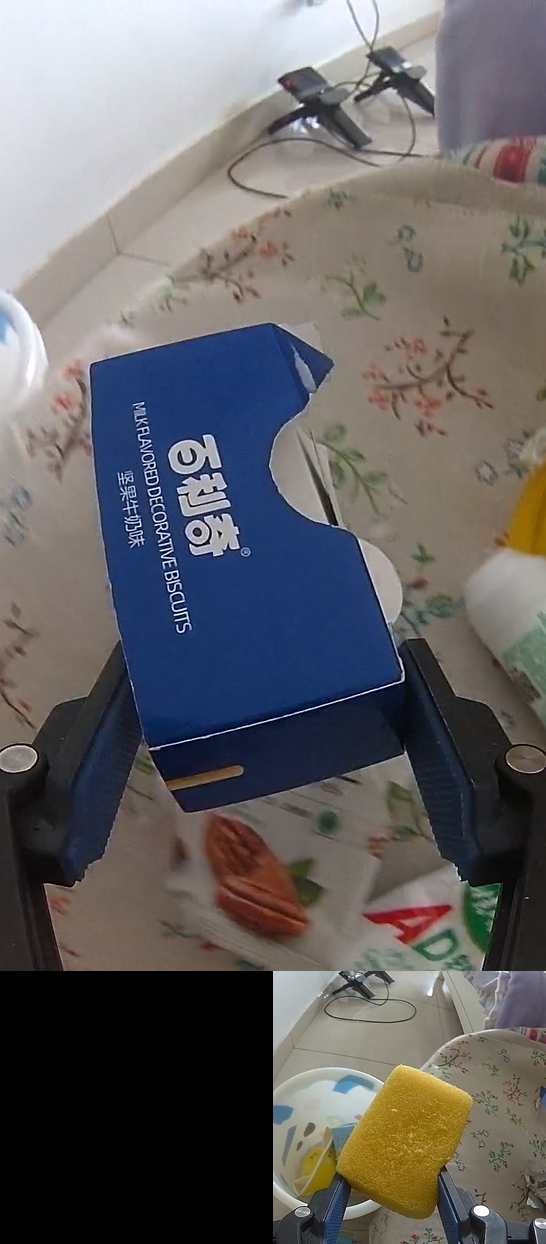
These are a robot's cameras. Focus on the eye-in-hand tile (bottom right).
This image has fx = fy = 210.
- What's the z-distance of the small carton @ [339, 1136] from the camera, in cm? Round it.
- 31 centimeters.
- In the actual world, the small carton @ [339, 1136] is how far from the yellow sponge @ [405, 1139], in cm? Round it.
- 23 centimeters.
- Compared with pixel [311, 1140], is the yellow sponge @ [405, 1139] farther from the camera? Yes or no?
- No.
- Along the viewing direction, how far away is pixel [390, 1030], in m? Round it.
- 0.87 meters.
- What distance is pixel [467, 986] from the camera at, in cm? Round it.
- 90 centimeters.
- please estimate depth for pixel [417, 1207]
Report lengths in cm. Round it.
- 10 centimeters.
